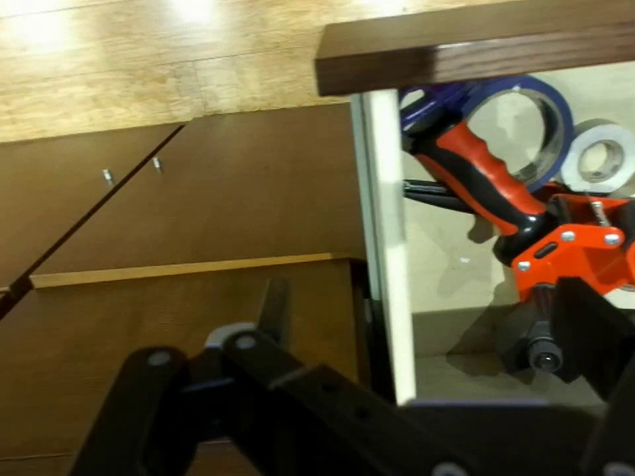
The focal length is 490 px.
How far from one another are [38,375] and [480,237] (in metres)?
0.388

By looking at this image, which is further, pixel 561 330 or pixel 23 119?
pixel 23 119

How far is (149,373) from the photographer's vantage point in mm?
103

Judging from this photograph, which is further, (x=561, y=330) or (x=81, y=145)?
(x=81, y=145)

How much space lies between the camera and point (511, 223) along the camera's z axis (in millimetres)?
363

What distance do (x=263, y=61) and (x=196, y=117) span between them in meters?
0.212

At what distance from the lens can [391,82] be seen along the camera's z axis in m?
0.220

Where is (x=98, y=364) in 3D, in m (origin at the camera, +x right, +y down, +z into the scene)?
(-0.181, 0.105, 0.406)

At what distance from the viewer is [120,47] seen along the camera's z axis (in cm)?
113.9

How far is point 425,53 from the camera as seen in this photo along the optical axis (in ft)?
0.705

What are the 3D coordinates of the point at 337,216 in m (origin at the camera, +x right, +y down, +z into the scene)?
(0.025, -0.026, 0.586)

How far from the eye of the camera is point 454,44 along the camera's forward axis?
0.214 meters

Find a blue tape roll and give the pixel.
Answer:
(555, 132)

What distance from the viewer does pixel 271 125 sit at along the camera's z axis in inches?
41.07

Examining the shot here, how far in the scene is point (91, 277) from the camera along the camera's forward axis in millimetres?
528

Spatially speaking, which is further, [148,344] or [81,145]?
[81,145]

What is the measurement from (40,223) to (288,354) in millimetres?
707

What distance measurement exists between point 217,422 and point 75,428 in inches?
11.33
